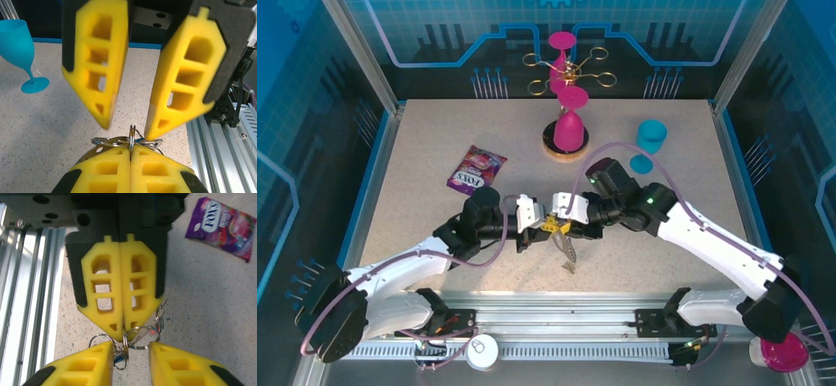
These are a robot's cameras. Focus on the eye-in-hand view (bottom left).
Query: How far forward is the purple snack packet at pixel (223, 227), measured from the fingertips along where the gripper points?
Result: approximately 12.8 inches
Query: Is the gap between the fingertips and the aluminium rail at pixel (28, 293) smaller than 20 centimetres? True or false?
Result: false
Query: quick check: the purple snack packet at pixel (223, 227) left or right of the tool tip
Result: right
